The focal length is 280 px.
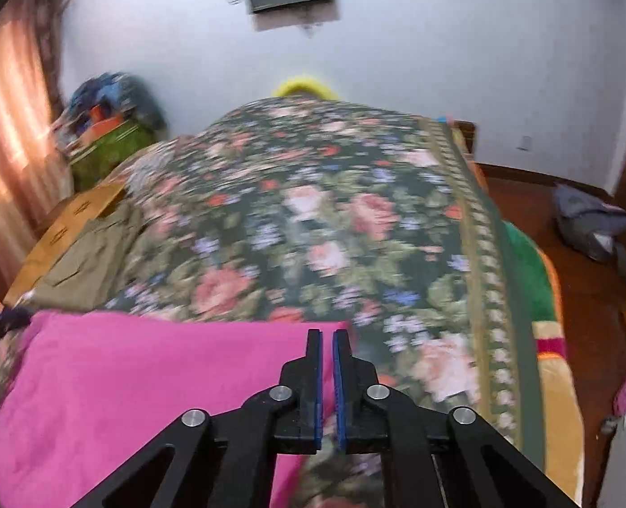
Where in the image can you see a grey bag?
[590, 225]

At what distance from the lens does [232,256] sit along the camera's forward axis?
0.890 ft

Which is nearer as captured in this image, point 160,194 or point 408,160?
point 408,160

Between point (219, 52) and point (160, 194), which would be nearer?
point (160, 194)

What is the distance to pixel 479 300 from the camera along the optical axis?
21.5cm

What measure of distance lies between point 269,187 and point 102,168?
1.540m

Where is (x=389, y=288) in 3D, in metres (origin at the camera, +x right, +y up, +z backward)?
(0.068, -0.030, -0.236)

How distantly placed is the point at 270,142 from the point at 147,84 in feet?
4.887

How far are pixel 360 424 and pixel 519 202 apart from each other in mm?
1601

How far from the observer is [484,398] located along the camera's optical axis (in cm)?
15.8

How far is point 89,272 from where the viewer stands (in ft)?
0.964

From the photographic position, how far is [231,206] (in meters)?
0.303

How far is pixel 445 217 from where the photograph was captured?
0.888 feet

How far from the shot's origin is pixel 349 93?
1.240 m

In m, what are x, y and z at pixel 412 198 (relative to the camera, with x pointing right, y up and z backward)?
(0.108, 0.062, -0.287)

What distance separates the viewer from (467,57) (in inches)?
37.12

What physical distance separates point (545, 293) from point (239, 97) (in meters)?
1.578
